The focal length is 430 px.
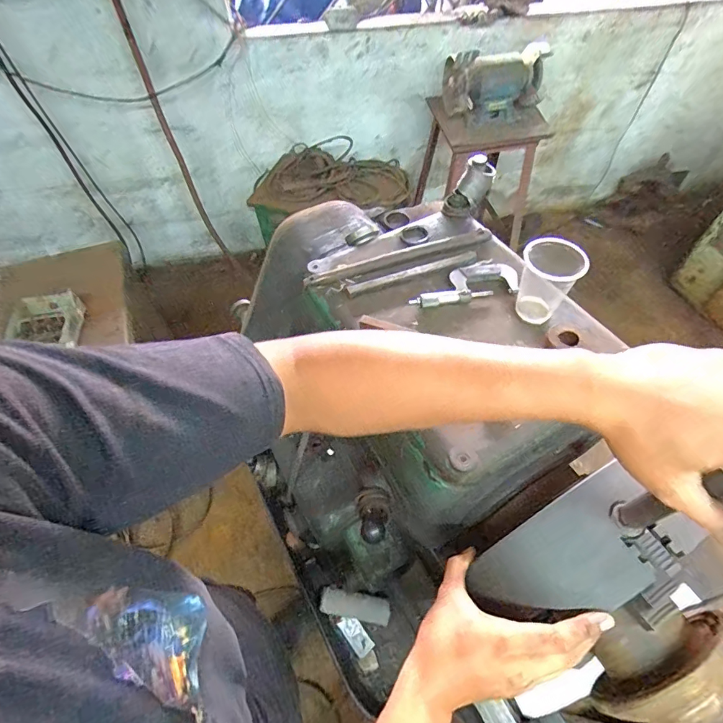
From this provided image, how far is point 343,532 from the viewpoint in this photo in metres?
0.751

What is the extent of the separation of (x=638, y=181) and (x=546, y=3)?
941 millimetres

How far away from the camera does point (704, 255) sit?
1.746 m

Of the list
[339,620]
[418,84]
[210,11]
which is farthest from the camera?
[418,84]

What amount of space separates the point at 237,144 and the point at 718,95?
2.070m

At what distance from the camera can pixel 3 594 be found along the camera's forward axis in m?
0.171

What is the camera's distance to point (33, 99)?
4.155ft

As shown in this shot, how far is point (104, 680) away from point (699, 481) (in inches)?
13.74

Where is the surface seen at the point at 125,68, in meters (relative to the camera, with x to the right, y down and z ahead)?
(-0.710, -0.881, 1.284)

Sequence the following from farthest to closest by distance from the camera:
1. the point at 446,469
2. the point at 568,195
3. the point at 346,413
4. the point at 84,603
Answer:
1. the point at 568,195
2. the point at 446,469
3. the point at 346,413
4. the point at 84,603

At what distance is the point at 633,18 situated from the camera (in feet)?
5.247

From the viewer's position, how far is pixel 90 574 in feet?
0.726

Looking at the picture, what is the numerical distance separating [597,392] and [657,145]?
2370 millimetres

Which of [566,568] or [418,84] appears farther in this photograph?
[418,84]

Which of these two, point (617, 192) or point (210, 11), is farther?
point (617, 192)

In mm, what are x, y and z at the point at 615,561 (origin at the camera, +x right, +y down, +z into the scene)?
(215, 169, 362)

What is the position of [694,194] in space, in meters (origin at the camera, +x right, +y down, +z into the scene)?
(1.708, -0.855, 2.193)

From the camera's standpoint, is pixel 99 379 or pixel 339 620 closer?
pixel 99 379

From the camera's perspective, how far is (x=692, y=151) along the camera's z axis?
2.056 m

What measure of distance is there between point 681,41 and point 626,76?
0.677 feet

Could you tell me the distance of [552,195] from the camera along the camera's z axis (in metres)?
2.140

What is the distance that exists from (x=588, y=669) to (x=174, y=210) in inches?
77.34

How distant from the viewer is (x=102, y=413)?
217 mm
